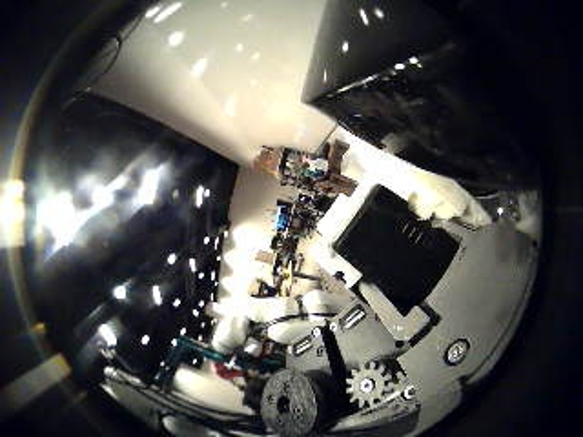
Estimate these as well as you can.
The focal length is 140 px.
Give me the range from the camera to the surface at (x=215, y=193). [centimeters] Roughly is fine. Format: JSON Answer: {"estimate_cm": 488}
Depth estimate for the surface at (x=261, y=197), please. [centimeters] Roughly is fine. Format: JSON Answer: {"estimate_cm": 604}
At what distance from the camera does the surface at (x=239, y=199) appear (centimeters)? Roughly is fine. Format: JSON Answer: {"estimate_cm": 613}
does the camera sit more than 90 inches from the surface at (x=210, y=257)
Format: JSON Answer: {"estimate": true}
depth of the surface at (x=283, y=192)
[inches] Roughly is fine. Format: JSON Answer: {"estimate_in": 235}
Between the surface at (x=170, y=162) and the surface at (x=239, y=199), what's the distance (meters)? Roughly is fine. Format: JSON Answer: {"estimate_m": 3.72}
